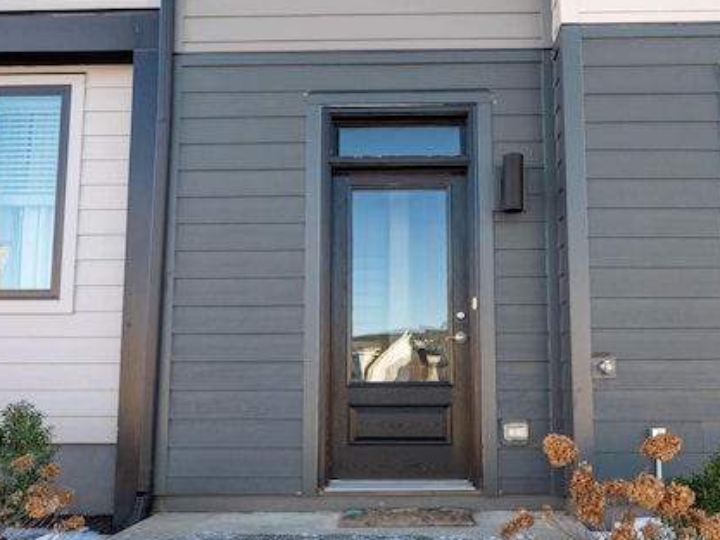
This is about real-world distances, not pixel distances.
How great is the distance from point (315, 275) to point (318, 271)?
0.03m

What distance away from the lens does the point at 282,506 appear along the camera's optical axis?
10.6 ft

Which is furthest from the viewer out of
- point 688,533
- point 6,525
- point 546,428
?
point 546,428

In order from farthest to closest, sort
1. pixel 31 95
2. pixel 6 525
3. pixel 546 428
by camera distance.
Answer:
1. pixel 31 95
2. pixel 546 428
3. pixel 6 525

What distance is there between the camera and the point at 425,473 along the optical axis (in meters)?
3.34

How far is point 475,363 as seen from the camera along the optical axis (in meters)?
3.30

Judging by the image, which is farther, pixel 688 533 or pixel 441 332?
pixel 441 332

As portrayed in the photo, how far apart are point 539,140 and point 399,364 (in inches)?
56.1

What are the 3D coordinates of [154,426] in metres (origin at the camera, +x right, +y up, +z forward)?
(-1.05, -0.81, 3.31)

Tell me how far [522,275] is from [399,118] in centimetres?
111

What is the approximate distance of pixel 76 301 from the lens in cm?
366

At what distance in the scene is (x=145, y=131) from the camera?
3.64 m

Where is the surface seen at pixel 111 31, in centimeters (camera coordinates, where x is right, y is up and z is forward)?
(-138, 132, 376)

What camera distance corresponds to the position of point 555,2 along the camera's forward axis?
11.3ft

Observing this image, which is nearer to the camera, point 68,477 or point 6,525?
point 6,525

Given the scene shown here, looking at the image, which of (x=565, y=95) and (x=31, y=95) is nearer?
(x=565, y=95)

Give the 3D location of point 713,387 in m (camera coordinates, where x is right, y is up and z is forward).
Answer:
(1.69, -0.56, 2.96)

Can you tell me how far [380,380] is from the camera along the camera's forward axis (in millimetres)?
3481

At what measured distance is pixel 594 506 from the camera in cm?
169

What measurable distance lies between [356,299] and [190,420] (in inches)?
42.5

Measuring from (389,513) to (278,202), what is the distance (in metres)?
1.70

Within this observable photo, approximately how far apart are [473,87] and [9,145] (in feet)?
8.74

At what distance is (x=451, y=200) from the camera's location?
143 inches
